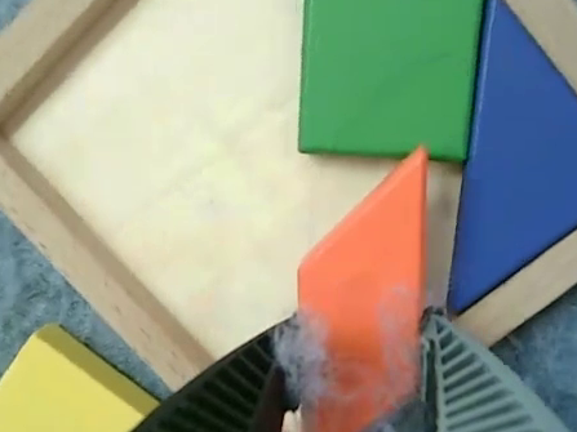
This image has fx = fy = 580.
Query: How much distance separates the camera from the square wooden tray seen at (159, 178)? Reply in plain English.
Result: Somewhere near 13.3 centimetres.
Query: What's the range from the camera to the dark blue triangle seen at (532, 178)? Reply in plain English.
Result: Somewhere near 11.1 centimetres.
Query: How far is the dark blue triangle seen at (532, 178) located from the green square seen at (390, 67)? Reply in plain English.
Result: Around 3.5 centimetres, point to point.
